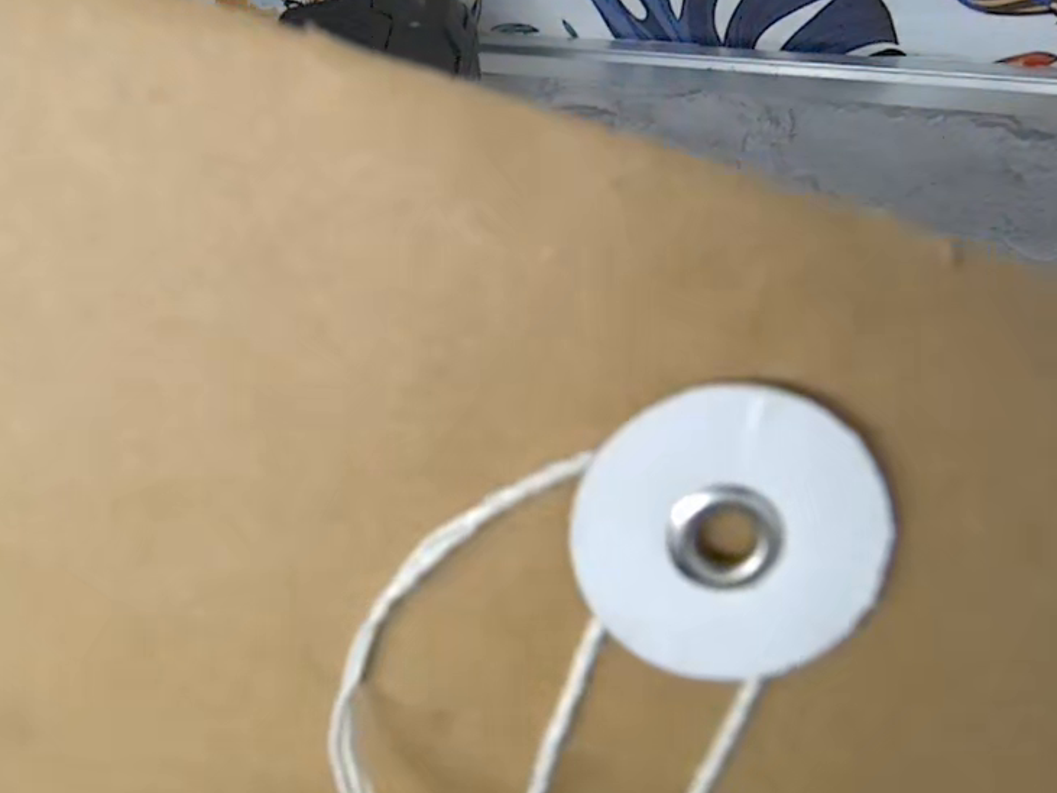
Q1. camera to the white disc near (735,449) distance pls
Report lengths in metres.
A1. 0.072 metres.

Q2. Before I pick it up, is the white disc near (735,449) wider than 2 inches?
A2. No.

